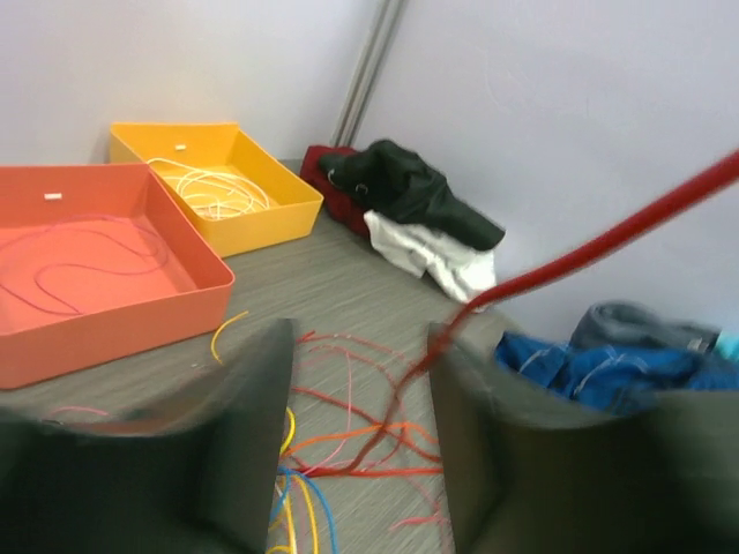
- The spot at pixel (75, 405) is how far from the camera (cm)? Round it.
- about 32 centimeters
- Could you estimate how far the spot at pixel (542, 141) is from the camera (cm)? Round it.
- about 61 centimeters
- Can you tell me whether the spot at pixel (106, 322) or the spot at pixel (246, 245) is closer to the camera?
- the spot at pixel (106, 322)
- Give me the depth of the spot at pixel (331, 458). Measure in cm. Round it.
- about 37 centimeters
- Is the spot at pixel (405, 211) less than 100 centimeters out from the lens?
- yes
